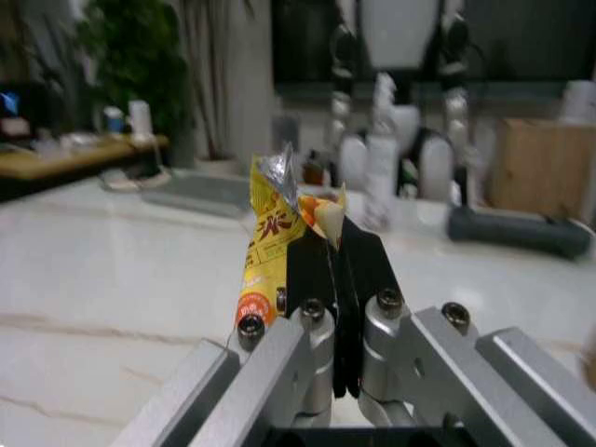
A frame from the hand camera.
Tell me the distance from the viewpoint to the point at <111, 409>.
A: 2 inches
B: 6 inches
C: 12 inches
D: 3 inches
C
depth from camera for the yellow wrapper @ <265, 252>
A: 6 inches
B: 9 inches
A
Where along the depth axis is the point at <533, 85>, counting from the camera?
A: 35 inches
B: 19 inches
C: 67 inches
C
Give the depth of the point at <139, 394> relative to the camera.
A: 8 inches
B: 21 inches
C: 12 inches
C
